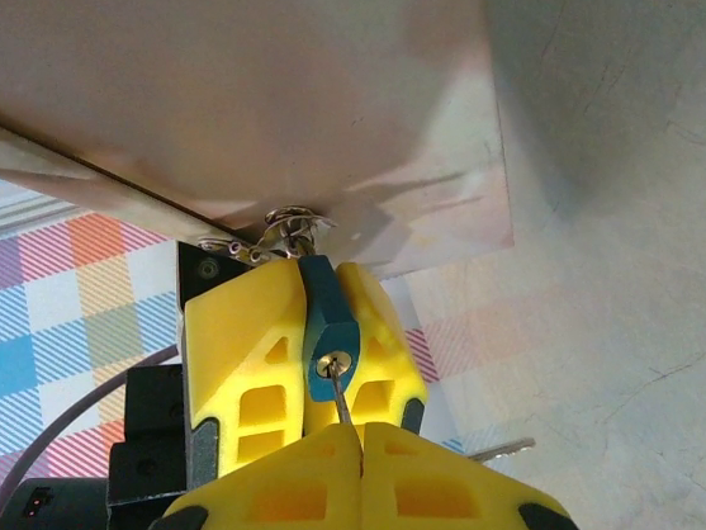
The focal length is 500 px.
I'm trying to figure out how much farther back the spot at [555, 70] is than the spot at [9, 116]. Any idea? 4.8 inches.
Please determine whether the spot at [450, 104] is closer to the camera than the spot at [598, 379]. (yes/no) Yes.
How far away from the viewer does the spot at [592, 412] sit? 9.7 inches.
Which one is closer up, the spot at [14, 188] or the spot at [232, 288]? The spot at [232, 288].
